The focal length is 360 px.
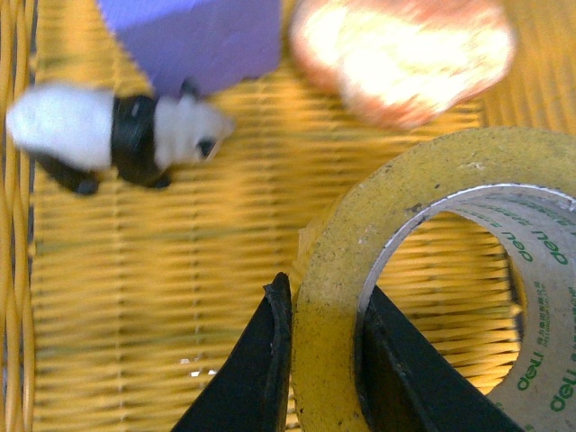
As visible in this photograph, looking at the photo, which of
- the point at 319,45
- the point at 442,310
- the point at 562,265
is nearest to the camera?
the point at 562,265

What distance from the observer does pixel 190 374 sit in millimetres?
150

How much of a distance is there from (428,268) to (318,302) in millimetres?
102

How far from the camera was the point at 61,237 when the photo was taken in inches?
6.05

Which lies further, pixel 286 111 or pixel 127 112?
pixel 286 111

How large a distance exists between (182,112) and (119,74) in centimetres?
6.5

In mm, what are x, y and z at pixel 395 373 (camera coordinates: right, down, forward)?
(20, 29, 68)

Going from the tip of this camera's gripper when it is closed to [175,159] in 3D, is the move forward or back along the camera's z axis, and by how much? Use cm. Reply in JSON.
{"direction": "forward", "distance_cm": 3.5}

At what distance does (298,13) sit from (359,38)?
0.102 feet

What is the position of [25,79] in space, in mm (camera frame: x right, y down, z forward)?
(-119, -64, 161)

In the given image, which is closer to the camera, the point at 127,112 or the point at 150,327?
the point at 127,112

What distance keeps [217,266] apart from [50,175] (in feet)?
0.247

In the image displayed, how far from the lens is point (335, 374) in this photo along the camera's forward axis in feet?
0.261

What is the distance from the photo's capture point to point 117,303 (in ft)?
0.498

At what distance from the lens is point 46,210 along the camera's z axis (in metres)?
0.155

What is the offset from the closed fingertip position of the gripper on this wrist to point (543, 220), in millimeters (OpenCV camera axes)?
(64, -19, 2)

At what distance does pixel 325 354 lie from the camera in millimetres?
80

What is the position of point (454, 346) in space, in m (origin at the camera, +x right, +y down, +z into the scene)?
(0.075, 0.056, 0.160)

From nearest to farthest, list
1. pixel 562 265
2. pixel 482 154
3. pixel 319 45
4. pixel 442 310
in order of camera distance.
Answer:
pixel 482 154 → pixel 562 265 → pixel 319 45 → pixel 442 310

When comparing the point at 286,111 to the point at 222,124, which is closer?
the point at 222,124

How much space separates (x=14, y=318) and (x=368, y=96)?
0.532 ft

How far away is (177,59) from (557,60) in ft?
0.517

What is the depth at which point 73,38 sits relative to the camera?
17.0 cm

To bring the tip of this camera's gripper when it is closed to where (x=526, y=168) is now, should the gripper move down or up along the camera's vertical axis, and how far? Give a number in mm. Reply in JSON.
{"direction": "up", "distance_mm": 31}

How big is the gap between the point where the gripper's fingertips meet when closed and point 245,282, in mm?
65

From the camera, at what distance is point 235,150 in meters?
0.168

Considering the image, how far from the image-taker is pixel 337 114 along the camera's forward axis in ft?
0.573
